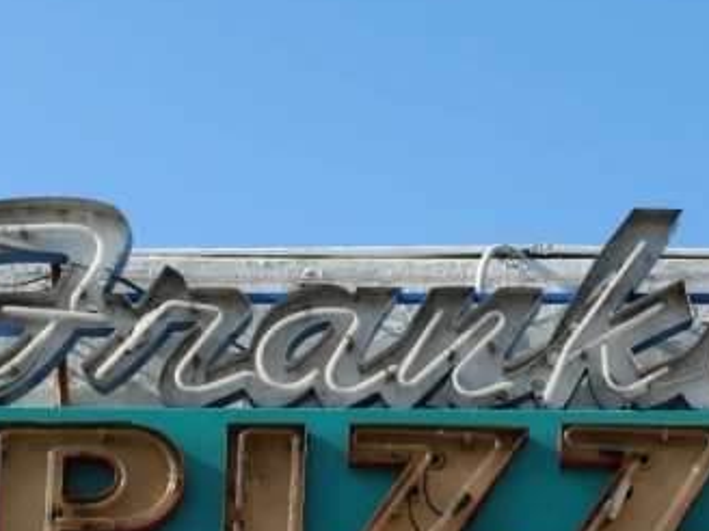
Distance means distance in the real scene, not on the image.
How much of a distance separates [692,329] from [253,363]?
1.82 metres

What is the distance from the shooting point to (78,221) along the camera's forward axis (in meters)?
9.20

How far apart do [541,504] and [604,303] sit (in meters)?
0.91

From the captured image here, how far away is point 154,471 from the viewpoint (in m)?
8.67

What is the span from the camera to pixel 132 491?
862 centimetres

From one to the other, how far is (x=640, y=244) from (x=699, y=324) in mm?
484

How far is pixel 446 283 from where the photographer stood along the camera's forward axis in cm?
945

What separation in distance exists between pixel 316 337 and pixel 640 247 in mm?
1352

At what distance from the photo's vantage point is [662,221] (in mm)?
9102

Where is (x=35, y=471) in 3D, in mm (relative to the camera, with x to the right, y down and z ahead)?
(-1207, 783, 8677)

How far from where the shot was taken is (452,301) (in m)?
9.00

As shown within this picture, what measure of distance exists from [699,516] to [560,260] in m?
1.46

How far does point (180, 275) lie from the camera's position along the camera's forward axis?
29.8 ft

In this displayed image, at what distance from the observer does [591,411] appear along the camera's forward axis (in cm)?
880

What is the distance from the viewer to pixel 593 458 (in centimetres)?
858

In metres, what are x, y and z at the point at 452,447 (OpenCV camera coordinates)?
(0.37, 0.69, 8.64)

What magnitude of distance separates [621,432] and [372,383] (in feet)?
3.33

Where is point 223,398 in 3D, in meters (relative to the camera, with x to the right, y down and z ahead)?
(-0.51, 0.52, 8.98)
